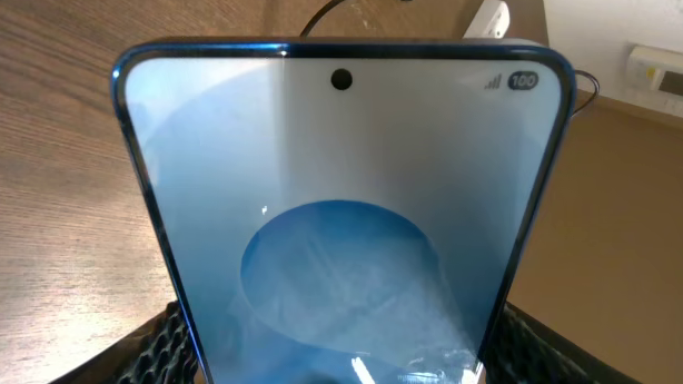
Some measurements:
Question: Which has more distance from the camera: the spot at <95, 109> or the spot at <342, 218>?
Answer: The spot at <95, 109>.

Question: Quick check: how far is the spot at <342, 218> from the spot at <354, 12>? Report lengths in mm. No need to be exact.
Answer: 302 mm.

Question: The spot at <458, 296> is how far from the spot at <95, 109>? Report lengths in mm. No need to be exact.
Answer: 237 mm.

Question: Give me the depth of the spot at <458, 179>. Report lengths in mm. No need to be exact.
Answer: 68 mm.

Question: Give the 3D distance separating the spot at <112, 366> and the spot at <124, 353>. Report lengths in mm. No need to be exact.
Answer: 4 mm.

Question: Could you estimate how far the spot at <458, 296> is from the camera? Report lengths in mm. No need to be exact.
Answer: 83 mm.

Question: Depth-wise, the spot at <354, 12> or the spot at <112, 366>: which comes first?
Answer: The spot at <112, 366>.

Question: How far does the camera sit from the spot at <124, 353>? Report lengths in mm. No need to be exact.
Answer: 66 mm.

